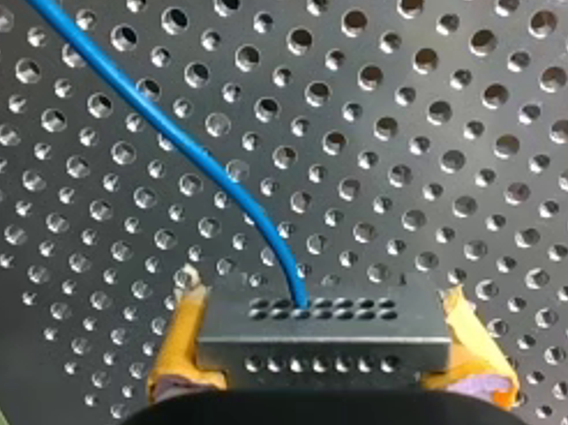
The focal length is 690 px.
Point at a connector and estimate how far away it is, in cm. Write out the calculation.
Position in the image: (324, 345)
Endpoints: (199, 332), (449, 332)
Size in the image = 449 - 199 = 250 px
True size ≈ 4.1 cm
Depth = focal length * true size / size in the image = 690 * 4.1 / 250 = 11.3 cm
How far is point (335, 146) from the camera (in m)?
0.27
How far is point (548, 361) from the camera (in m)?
0.30
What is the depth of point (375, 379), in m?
0.11
